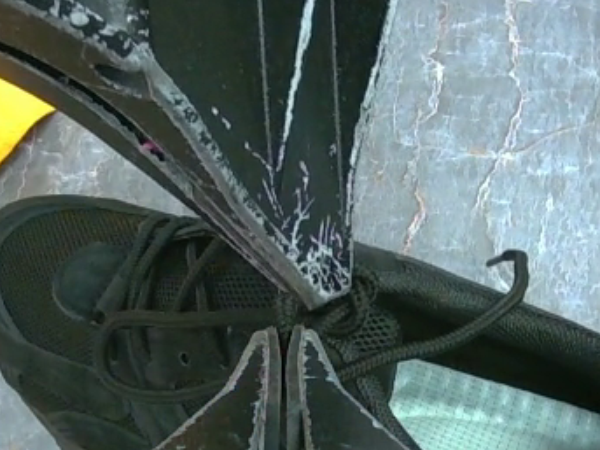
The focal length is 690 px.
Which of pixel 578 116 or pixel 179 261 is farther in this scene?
pixel 578 116

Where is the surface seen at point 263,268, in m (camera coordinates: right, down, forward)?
(-0.008, 0.010, 0.155)

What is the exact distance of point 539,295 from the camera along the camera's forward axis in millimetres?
283

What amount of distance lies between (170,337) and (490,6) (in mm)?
265

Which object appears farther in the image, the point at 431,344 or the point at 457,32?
the point at 457,32

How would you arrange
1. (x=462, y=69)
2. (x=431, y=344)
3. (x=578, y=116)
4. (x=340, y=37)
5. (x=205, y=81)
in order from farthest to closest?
(x=462, y=69) → (x=578, y=116) → (x=431, y=344) → (x=340, y=37) → (x=205, y=81)

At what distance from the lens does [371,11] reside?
0.14m

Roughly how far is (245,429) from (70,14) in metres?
0.06

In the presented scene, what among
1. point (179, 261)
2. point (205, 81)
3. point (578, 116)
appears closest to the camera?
point (205, 81)

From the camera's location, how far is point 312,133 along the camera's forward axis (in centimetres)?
14.5

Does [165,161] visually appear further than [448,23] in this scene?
No

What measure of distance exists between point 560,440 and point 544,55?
0.21 meters

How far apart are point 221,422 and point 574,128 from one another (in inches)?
10.94

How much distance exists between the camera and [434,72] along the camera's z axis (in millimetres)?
351

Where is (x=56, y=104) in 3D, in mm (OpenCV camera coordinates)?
(-46, -22, 129)

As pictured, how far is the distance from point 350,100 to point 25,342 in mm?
154

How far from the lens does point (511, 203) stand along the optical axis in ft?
1.00

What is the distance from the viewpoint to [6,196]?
34.6 centimetres

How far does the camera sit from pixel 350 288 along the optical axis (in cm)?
16.2

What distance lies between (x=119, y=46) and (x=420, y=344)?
0.12 meters

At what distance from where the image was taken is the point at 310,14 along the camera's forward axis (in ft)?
0.42

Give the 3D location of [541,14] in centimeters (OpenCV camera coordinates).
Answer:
(12.5, -10.9, 36.2)

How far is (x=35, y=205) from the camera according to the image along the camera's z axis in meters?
0.26
